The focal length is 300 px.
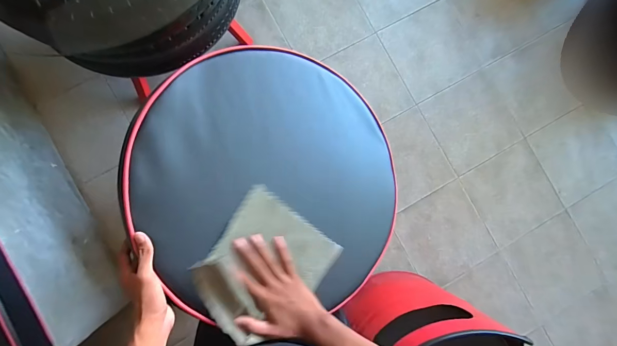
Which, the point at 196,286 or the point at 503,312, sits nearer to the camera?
the point at 196,286

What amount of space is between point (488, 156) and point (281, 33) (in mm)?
1073

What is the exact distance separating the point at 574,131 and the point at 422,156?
66.4 centimetres

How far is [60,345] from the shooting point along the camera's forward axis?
2.830 feet

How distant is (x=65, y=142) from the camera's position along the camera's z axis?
1.357 metres

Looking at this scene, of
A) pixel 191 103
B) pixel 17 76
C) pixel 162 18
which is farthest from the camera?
pixel 17 76

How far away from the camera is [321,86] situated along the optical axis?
0.636 meters

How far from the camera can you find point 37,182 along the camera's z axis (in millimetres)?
1113

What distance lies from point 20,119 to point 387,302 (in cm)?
152.9

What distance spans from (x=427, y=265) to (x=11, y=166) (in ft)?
5.419

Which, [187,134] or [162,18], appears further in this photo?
[162,18]

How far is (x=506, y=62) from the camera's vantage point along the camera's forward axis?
131.7 centimetres

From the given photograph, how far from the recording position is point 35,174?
44.37 inches

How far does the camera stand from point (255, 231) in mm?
526

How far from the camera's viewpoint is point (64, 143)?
4.444 ft

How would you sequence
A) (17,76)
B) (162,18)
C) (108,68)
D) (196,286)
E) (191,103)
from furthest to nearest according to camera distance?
(17,76) > (108,68) > (162,18) > (191,103) > (196,286)

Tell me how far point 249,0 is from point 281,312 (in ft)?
4.347

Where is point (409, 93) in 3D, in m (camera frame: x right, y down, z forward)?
(0.452, -0.355, 1.365)

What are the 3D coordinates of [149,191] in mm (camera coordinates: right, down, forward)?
(-246, 28, 470)

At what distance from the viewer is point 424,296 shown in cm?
102.1

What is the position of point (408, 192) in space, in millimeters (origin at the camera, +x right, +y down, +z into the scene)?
(452, 90, 1379)

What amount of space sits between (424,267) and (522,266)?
0.444m
